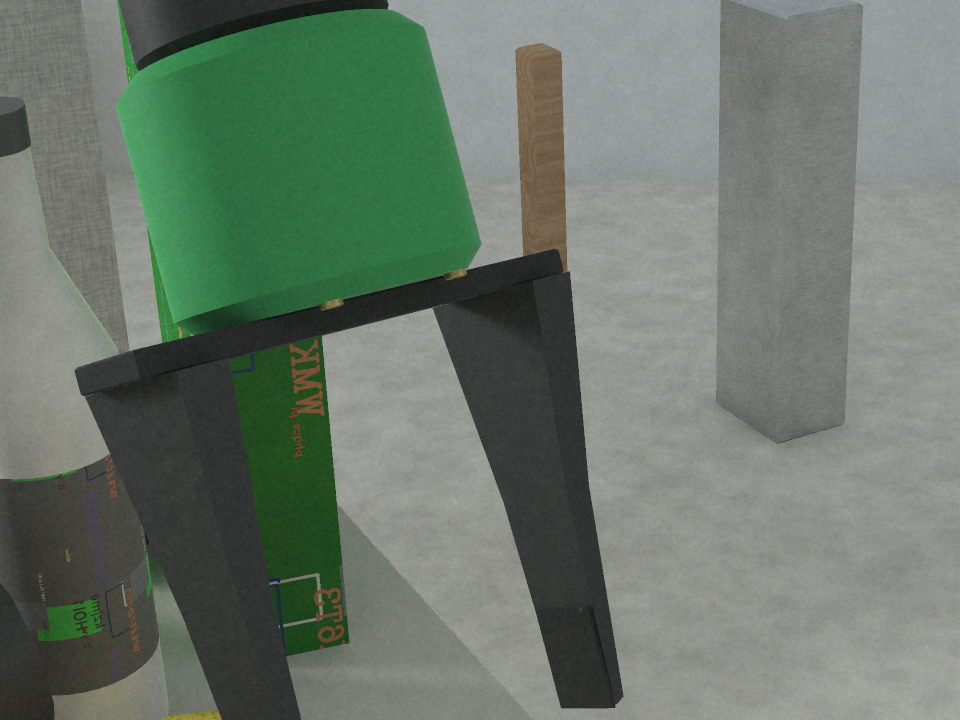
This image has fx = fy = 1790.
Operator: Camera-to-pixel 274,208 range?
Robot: The range from the camera to pixel 274,208 is 13.9 inches.
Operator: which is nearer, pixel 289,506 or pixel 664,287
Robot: Looking at pixel 289,506 and pixel 664,287, the camera sits closer to pixel 289,506.
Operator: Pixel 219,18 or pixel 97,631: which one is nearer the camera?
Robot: From the camera's viewpoint, the closer of pixel 219,18 and pixel 97,631 is pixel 219,18.
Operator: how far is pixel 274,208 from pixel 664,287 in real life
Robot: The vector from pixel 664,287 to pixel 274,208 has a length of 114.0 inches.
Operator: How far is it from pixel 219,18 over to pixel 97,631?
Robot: The vector from pixel 219,18 to pixel 97,631 has a length of 19.3 inches.
